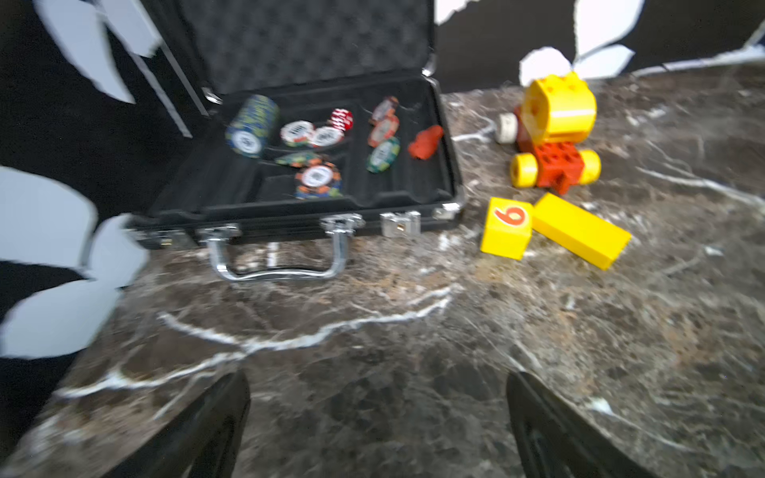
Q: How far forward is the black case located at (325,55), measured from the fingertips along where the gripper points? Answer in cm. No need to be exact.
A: About 31 centimeters along the axis.
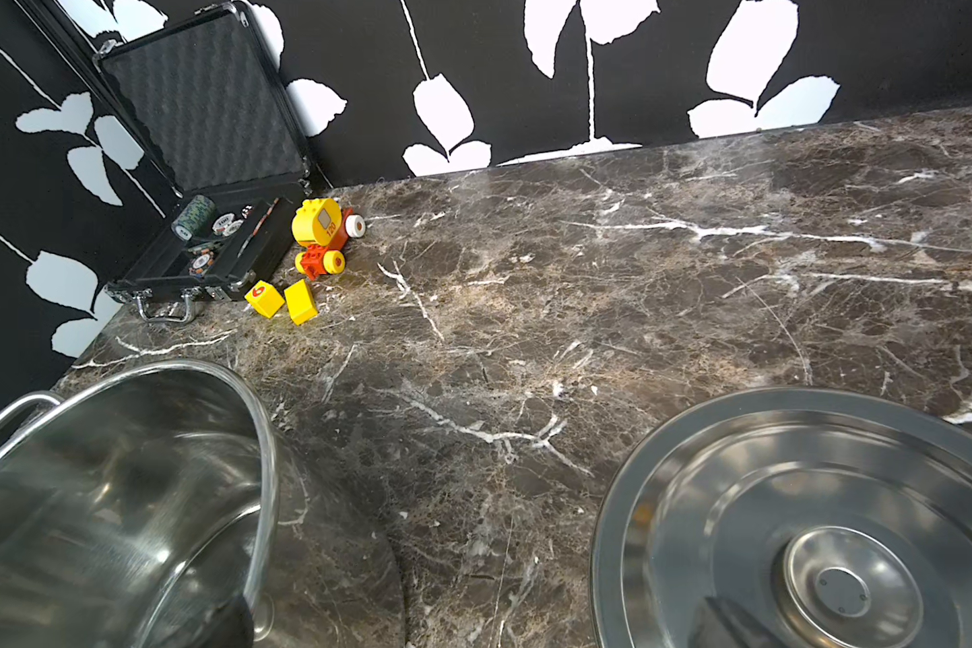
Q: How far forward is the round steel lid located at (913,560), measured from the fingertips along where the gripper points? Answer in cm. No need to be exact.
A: About 11 centimeters along the axis.
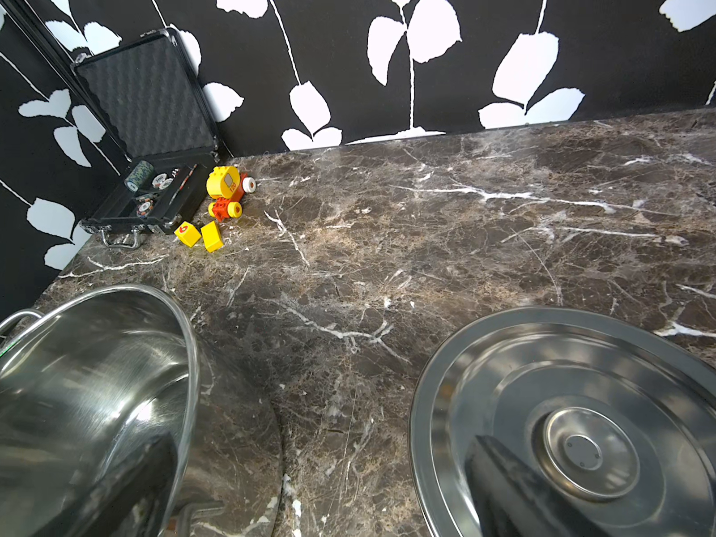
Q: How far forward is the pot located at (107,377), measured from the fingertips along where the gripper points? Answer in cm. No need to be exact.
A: About 18 centimeters along the axis.
